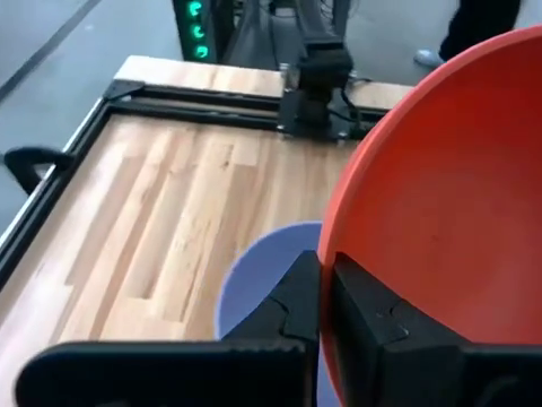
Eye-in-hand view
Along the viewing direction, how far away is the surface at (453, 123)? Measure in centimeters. about 12.2 centimeters
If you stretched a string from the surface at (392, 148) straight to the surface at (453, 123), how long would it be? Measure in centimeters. about 2.6 centimeters
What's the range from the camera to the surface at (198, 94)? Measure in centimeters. about 70.0 centimeters
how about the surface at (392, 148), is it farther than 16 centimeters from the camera no
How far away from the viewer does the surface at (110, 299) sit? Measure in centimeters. about 46.6 centimeters
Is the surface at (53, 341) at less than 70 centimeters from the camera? yes
